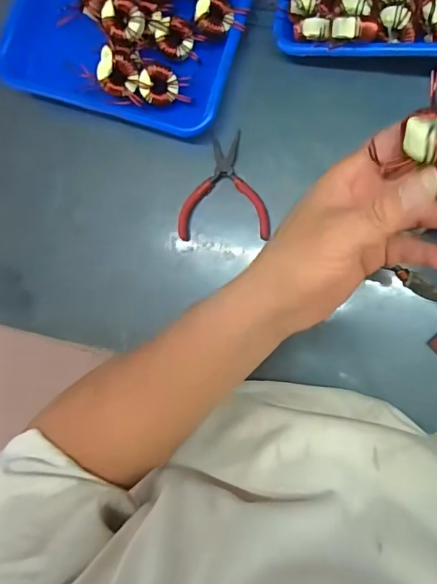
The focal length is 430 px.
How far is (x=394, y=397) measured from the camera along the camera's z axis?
0.41 m

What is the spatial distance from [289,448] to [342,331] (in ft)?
0.42

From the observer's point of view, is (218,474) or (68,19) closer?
(218,474)

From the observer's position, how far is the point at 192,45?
449 millimetres

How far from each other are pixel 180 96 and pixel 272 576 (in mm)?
424

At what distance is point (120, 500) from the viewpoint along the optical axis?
33.2cm

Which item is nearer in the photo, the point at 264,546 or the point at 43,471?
the point at 264,546

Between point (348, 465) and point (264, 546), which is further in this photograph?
point (348, 465)

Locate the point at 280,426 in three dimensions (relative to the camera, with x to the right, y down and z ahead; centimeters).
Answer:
(5.8, 11.5, 37.1)

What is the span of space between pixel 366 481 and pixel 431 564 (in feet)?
0.24

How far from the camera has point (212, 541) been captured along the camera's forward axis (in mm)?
264

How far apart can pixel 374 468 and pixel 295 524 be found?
3.41 inches

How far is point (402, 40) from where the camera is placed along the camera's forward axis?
0.37 m

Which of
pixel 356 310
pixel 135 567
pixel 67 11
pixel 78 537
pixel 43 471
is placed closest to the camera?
pixel 135 567

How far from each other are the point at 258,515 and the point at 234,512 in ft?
0.05

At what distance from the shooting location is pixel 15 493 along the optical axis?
30.8 centimetres

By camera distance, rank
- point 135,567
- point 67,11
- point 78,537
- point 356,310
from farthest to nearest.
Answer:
point 67,11, point 356,310, point 78,537, point 135,567

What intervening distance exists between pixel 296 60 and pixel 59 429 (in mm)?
408

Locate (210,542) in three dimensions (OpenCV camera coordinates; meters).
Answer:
(0.000, 0.146, 0.264)

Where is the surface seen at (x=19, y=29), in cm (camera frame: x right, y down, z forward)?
(-20.8, -28.9, 49.9)

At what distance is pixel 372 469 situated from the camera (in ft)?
1.09

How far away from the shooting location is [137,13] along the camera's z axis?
436 millimetres

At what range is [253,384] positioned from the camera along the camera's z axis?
1.362 ft
